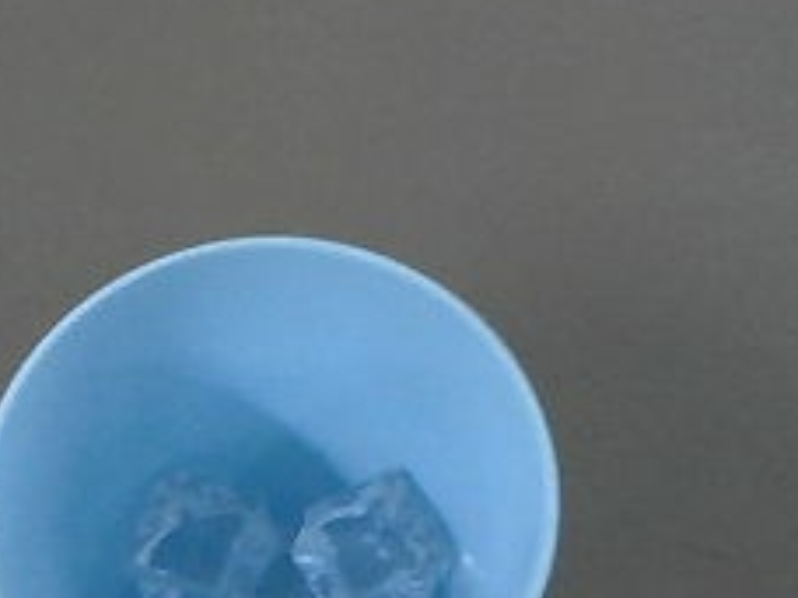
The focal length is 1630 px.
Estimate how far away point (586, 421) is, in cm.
31.6
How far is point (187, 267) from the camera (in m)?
0.234
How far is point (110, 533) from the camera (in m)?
0.260
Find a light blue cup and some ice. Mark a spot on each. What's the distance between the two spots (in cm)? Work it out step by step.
Light blue cup: pixel (295, 365), depth ≈ 25.6 cm
Ice: pixel (372, 550), depth ≈ 26.1 cm
Gap in the image plane ≈ 3.3 cm
Depth gap = 26.1 − 25.6 = 0.5 cm
Total distance = √(gap in the image plane² + depth gap²) = √(3.3² + 0.5²) = 3.3 cm
